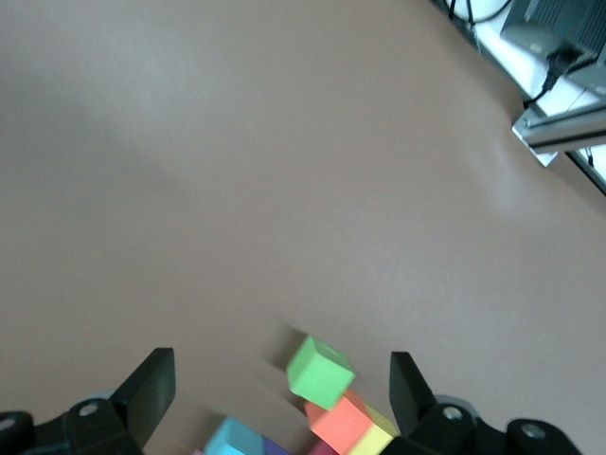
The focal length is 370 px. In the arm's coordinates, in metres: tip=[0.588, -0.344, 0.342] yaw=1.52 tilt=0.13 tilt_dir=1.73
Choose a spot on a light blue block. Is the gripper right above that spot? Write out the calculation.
Light blue block: pixel (234, 438)
Going straight down, the gripper lands at: (266, 262)
Error right in the image ≈ -0.048 m
Error up in the image ≈ -0.226 m
Image right, in the arm's axes = (cos(yaw), sin(yaw)) = (cos(1.52), sin(1.52)) = (0.051, 0.999)
Image up, in the arm's axes = (-sin(yaw), cos(yaw)) = (-0.999, 0.051)
Move = error right * image right + error up * image up = -0.048 * (0.051, 0.999) + (-0.226) * (-0.999, 0.051) = (0.223, -0.059) m
New position = tip + move = (0.588, -0.344) + (0.223, -0.059) = (0.811, -0.403) m
Distance to move = sqrt(0.223^2 + (-0.059)^2) = 0.231 m
Lined up (within 0.02 m)? 0.231 >= 0.02, so no
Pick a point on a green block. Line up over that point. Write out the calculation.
Green block: pixel (318, 372)
Going straight down, the gripper lands at: (266, 262)
Error right in the image ≈ 0.061 m
Error up in the image ≈ -0.132 m
Image right, in the arm's axes = (cos(yaw), sin(yaw)) = (cos(1.52), sin(1.52)) = (0.051, 0.999)
Image up, in the arm's axes = (-sin(yaw), cos(yaw)) = (-0.999, 0.051)
Move = error right * image right + error up * image up = 0.061 * (0.051, 0.999) + (-0.132) * (-0.999, 0.051) = (0.135, 0.054) m
New position = tip + move = (0.588, -0.344) + (0.135, 0.054) = (0.723, -0.290) m
Distance to move = sqrt(0.135^2 + 0.054^2) = 0.145 m
Lined up to begin with (within 0.02 m)? 0.145 >= 0.02, so no
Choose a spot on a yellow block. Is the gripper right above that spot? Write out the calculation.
Yellow block: pixel (375, 440)
Going straight down, the gripper lands at: (266, 262)
Error right in the image ≈ 0.135 m
Error up in the image ≈ -0.228 m
Image right, in the arm's axes = (cos(yaw), sin(yaw)) = (cos(1.52), sin(1.52)) = (0.051, 0.999)
Image up, in the arm's axes = (-sin(yaw), cos(yaw)) = (-0.999, 0.051)
Move = error right * image right + error up * image up = 0.135 * (0.051, 0.999) + (-0.228) * (-0.999, 0.051) = (0.235, 0.123) m
New position = tip + move = (0.588, -0.344) + (0.235, 0.123) = (0.823, -0.221) m
Distance to move = sqrt(0.235^2 + 0.123^2) = 0.265 m
Lined up (within 0.02 m)? 0.265 >= 0.02, so no
